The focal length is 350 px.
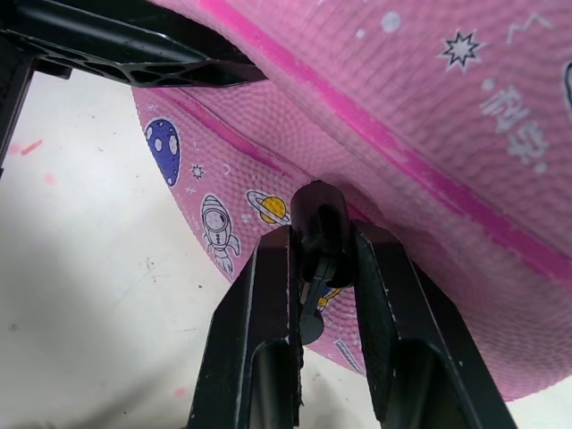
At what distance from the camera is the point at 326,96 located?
2.71 inches

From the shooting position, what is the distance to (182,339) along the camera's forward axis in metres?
0.204

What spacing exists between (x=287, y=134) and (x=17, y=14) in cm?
7.2

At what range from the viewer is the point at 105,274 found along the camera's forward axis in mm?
207

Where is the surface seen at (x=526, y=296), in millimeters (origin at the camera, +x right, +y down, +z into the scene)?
(48, 17, 68)

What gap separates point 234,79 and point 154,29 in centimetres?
2.4

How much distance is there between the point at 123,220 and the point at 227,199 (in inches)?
4.70

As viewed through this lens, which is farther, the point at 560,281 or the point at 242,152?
the point at 242,152

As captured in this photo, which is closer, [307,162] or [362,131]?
[362,131]

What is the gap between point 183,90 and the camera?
11.1 centimetres

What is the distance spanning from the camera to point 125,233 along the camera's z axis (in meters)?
0.208

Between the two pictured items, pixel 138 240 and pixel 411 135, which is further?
pixel 138 240

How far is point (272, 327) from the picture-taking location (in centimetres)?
6.1

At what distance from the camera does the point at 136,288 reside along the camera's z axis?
8.12 inches

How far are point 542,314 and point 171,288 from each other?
0.183 metres

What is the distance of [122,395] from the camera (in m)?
0.202

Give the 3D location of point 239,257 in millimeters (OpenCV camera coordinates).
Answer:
(-17, 17, 127)
